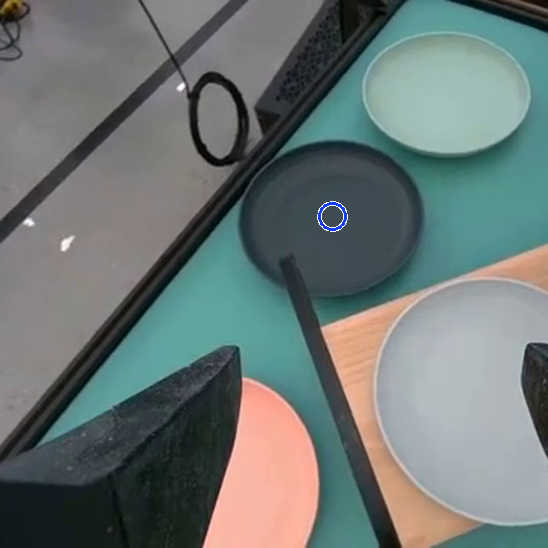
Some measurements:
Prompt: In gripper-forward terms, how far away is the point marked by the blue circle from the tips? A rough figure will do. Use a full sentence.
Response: The forward offset of the point marked by the blue circle from the gripper's fingertips along the approach axis is 434 mm.

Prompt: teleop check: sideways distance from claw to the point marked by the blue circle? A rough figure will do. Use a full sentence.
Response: Compared with the fingertips, the point marked by the blue circle sits off to the side by 29 mm left.

